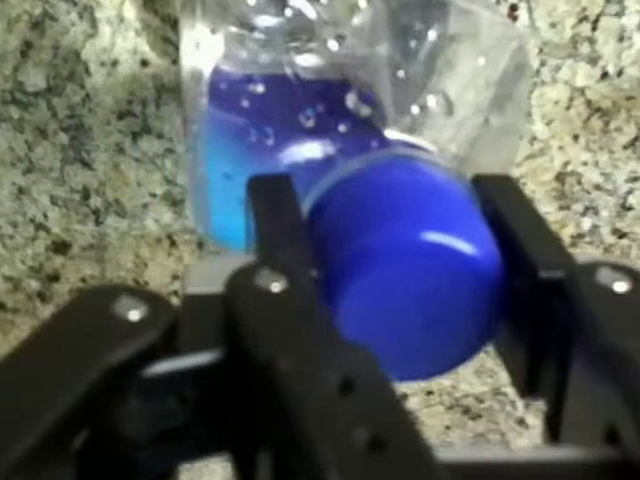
Input: Report the depth value at the spot at (375, 454).
[A] 58 millimetres
[B] 23 millimetres
[C] 91 millimetres
[D] 37 millimetres
Output: [C]
Input: Depth of the blue screw cap at (411, 272) minus depth of the spot at (66, 335)?
Output: 32 millimetres
Input: From the camera's point of view, is the spot at (471, 342) more than 400 millimetres away?
[A] Yes
[B] No
Output: [B]
